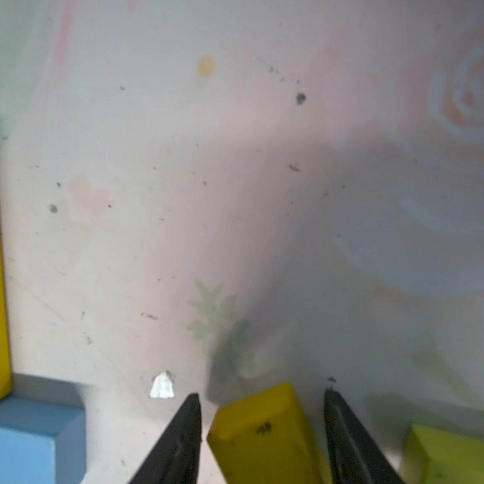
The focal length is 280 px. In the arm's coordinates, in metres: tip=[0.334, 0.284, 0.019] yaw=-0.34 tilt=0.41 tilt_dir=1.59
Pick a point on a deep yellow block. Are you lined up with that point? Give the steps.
Deep yellow block: pixel (259, 435)
Where the gripper would land: (255, 401)
Offset right in the image ≈ 0.002 m
Offset up in the image ≈ -0.003 m
Image right, in the arm's axes = (cos(yaw), sin(yaw)) = (cos(-0.34), sin(-0.34)) = (0.943, -0.333)
Image up, in the arm's axes = (-sin(yaw), cos(yaw)) = (0.333, 0.943)
Move = offset right · image right + offset up · image up = 0.002 · (0.943, -0.333) + (-0.003) · (0.333, 0.943) = (0.001, -0.003) m
New position = tip + move = (0.334, 0.284) + (0.001, -0.003) = (0.335, 0.281) m
Length of the move = √(0.001² + (-0.003)²) = 0.003 m
Lined up (within 0.02 m)? 0.003 < 0.02, so yes
